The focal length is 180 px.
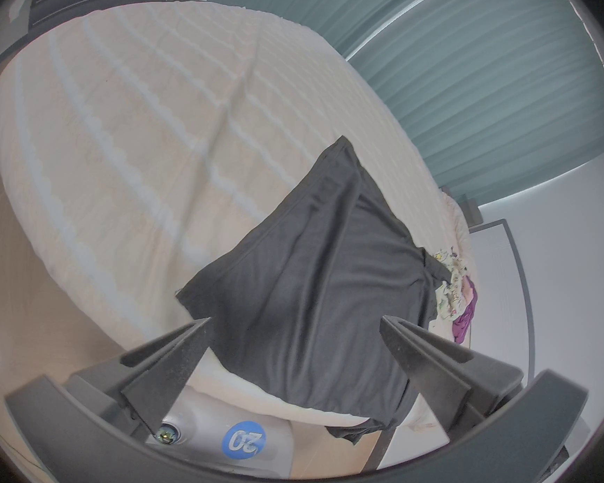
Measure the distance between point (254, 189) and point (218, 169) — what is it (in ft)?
0.152

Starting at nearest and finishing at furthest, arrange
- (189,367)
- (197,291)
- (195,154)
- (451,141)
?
(189,367)
(197,291)
(195,154)
(451,141)

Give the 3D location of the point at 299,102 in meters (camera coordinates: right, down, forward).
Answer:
(-0.004, -0.282, 0.309)

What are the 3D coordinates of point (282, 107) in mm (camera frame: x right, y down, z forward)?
(-34, -237, 271)

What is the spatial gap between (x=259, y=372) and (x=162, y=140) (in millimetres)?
251

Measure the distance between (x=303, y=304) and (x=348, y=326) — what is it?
8.6cm

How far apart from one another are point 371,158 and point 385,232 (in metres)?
0.220

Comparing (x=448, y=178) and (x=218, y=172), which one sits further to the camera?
(x=448, y=178)

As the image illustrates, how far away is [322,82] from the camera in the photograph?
420 millimetres

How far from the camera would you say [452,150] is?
1.163 m

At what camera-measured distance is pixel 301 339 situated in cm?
18.1

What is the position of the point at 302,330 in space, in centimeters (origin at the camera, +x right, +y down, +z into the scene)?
(0.1, 9.6, 18.4)

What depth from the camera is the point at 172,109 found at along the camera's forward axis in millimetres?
152

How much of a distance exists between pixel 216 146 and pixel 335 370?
0.993 feet

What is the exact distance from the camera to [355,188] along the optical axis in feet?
1.037

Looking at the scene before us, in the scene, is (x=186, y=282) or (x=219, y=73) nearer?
(x=186, y=282)

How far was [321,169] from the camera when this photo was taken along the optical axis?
10.79 inches

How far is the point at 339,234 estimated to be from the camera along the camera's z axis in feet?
0.847

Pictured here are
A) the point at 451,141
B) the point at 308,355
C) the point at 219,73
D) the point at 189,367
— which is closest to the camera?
the point at 189,367

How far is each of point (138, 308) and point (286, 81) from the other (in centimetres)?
45.7

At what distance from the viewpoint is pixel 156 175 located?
135 millimetres

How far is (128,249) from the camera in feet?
0.363

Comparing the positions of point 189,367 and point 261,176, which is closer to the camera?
point 189,367
